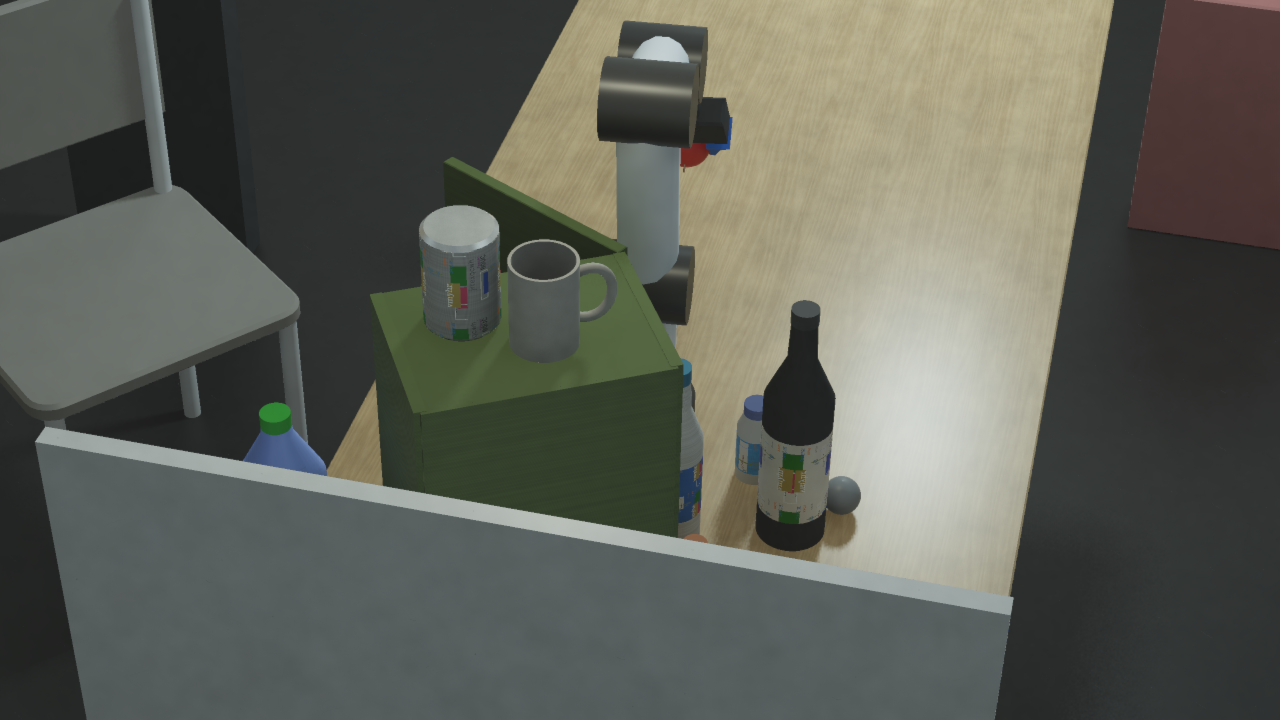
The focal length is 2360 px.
Range to the can seen at <460, 272>? Tell me briefly.
2.17m from the camera.

The can seen at <460, 272> — how wide is it in reality? Tell me briefly.
0.07m

I need the length of the can seen at <460, 272>. Tell me briefly.
About 0.13m, I think.

The ball seen at <843, 495> or the mug seen at <550, 299>: which one is nearer the camera? Tell me briefly.
Looks like the mug.

